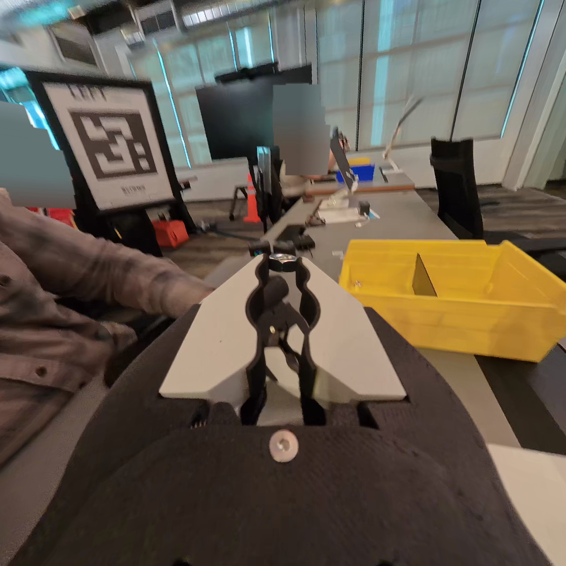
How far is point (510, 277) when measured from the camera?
0.408m

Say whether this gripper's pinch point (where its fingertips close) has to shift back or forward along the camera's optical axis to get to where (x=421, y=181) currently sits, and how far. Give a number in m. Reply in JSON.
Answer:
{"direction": "forward", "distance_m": 4.305}

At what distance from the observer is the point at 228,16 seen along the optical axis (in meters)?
3.486

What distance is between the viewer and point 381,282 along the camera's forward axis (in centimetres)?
53.4

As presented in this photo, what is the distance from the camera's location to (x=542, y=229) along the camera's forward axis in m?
2.425

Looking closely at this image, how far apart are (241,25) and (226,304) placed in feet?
19.405

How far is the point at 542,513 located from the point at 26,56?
633.5 cm

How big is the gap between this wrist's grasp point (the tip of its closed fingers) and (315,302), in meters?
0.061

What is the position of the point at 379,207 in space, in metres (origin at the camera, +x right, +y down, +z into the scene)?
(0.532, -0.418, 1.314)

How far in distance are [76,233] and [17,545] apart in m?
0.385

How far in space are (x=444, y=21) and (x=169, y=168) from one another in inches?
203.01

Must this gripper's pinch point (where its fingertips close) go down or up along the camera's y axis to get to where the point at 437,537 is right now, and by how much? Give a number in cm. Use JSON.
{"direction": "down", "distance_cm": 5.6}

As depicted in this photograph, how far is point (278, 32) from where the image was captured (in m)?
3.771

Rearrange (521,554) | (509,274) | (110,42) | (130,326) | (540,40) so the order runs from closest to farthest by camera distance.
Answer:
1. (521,554)
2. (509,274)
3. (130,326)
4. (540,40)
5. (110,42)

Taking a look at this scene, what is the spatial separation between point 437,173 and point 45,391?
1.574m

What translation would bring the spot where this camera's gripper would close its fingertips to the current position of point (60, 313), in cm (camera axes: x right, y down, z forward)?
(-33.7, 6.1, 20.7)

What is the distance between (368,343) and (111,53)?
275.92 inches

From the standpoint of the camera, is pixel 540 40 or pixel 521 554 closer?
pixel 521 554

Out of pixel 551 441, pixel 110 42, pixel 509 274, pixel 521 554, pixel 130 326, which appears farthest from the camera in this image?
pixel 110 42

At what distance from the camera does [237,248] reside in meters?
2.910

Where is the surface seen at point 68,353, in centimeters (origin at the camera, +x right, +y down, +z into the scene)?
(-30.9, 10.2, 34.2)

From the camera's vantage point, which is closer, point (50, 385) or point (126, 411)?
point (126, 411)

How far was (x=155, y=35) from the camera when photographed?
367.1 cm

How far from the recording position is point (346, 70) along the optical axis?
400.6cm

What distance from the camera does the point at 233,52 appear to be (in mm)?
4246

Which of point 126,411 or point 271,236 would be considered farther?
point 271,236

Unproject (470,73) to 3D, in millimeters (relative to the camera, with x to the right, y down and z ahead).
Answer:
(2868, -3208, 3642)
